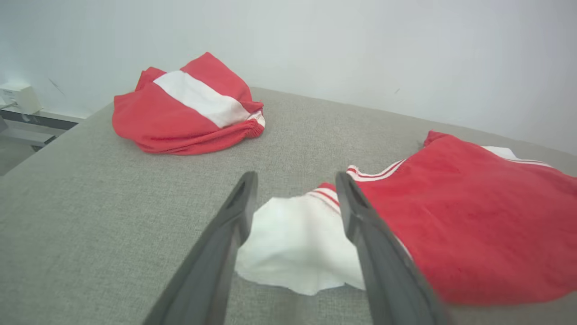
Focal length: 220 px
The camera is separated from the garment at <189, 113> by 9.9 inches.
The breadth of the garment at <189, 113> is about 6.7 inches.
